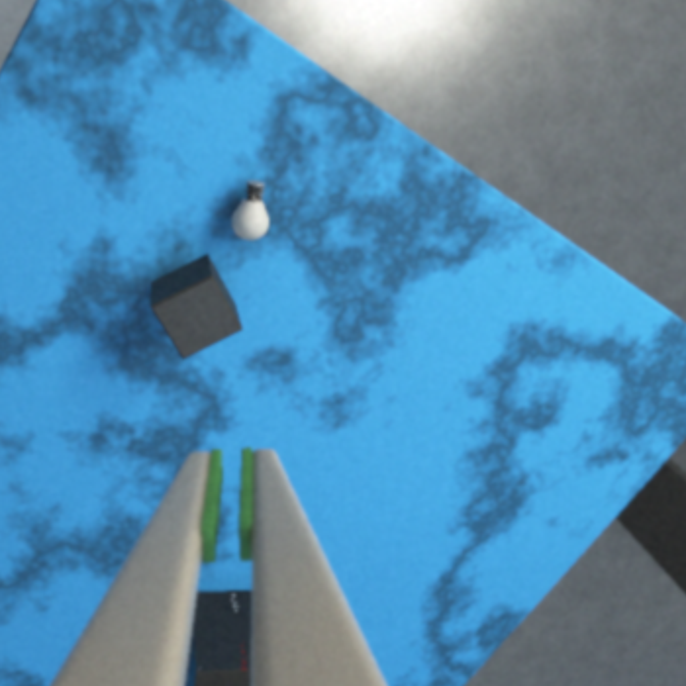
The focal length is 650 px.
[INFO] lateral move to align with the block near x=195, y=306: left 0.03 m
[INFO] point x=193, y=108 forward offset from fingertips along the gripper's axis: 0.28 m
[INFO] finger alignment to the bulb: right 0.00 m, up 0.03 m
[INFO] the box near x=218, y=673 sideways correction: left 0.02 m
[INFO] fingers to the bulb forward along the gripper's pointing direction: 0.27 m
